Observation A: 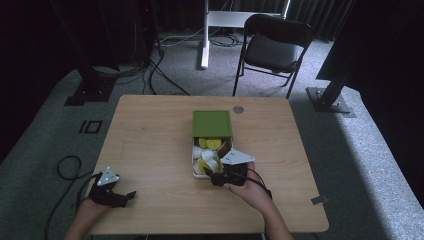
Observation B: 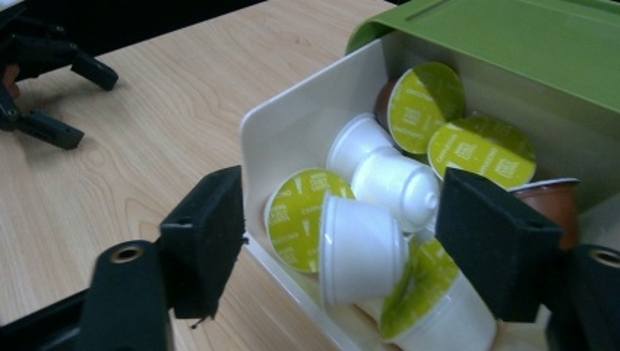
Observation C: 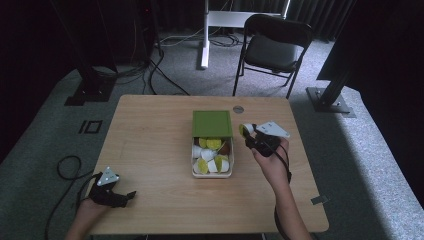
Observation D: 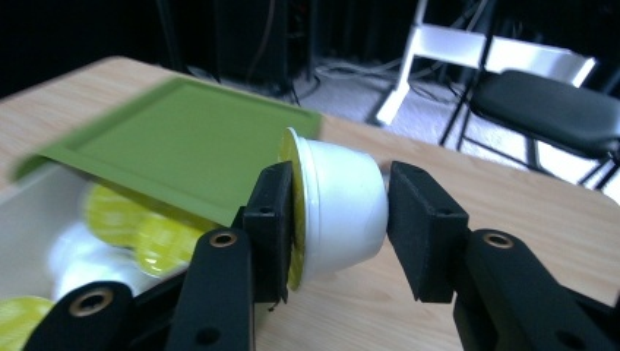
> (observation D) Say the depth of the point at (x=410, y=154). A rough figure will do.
17 inches
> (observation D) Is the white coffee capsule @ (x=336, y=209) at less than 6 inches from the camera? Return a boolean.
true
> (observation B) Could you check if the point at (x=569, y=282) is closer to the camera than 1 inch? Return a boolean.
false
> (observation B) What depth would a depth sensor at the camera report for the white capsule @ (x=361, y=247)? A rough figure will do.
5 inches
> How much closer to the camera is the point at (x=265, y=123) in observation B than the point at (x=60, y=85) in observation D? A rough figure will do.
14 inches
